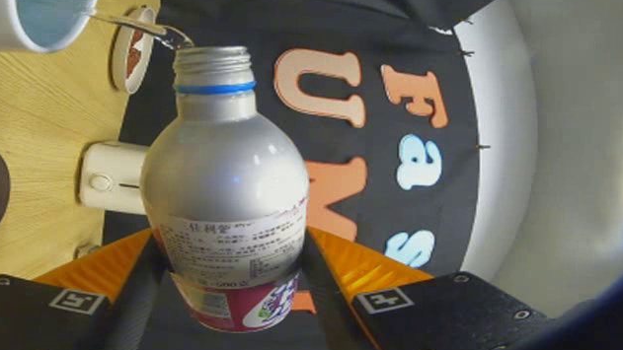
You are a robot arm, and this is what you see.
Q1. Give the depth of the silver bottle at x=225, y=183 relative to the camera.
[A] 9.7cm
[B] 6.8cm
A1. [A]

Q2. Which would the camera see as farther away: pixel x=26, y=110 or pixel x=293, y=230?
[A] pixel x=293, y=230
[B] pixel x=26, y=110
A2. [B]

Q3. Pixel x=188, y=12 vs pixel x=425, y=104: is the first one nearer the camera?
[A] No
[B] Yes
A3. [B]

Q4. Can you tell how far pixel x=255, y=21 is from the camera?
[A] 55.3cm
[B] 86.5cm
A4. [B]

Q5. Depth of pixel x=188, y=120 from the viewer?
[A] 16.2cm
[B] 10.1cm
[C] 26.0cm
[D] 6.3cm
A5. [B]

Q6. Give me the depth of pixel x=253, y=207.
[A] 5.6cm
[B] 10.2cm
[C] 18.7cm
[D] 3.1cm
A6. [B]

